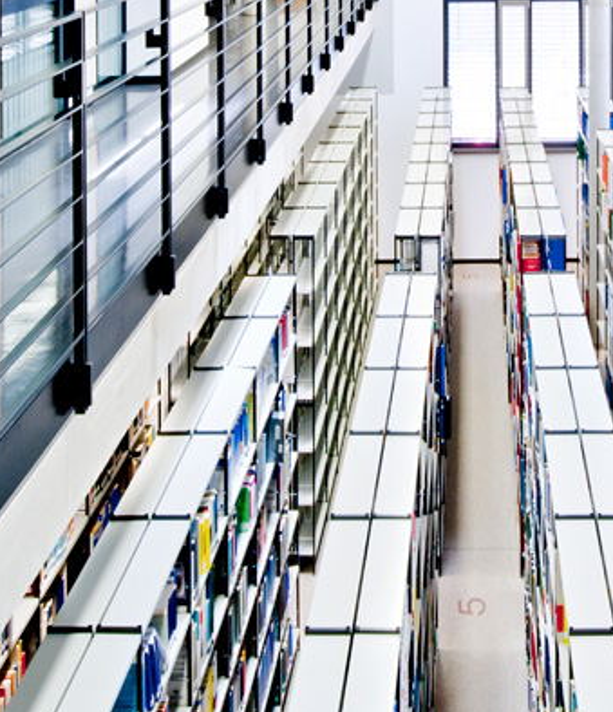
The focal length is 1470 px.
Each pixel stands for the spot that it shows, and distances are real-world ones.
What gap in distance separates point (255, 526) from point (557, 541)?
4.02ft

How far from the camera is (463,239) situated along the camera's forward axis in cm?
1311

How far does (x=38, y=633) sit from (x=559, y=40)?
970 centimetres

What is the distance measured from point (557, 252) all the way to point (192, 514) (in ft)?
14.4

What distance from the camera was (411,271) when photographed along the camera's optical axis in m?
7.43

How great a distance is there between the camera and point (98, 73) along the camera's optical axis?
6.97 m

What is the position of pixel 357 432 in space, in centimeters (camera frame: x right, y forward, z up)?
(17, 499, -26)

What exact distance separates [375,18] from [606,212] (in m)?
4.05

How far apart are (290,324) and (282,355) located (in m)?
0.25

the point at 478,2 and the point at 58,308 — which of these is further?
the point at 478,2

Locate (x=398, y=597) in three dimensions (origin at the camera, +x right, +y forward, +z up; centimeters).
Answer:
(24, 389, -63)

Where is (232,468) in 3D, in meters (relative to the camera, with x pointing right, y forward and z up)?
(-0.22, 4.53, -0.34)

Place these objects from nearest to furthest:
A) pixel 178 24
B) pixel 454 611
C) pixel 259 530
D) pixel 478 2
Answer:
pixel 259 530, pixel 454 611, pixel 178 24, pixel 478 2

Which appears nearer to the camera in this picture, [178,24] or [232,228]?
[232,228]

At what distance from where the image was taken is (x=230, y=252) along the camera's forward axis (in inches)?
189

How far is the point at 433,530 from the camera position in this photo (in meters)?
6.53

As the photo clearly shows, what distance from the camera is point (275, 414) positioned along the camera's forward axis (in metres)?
5.39

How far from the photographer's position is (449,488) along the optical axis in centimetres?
841

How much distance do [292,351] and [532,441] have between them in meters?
1.05

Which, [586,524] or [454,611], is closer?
[586,524]

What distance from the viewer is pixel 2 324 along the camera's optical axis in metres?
3.36

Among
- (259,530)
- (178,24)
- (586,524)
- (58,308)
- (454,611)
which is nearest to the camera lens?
(58,308)

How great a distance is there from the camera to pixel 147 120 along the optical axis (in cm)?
608
